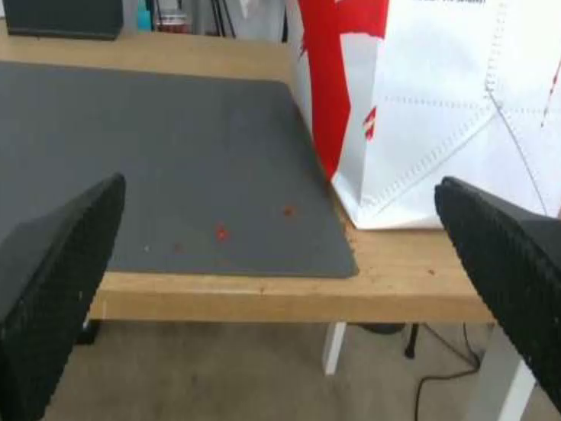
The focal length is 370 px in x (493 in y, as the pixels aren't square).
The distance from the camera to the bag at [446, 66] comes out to 0.297 m.
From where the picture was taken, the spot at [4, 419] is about 0.068 m away.
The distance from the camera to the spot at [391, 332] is 1.467 m.
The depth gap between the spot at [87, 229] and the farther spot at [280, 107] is 0.448 m.
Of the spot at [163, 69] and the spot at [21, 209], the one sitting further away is the spot at [163, 69].
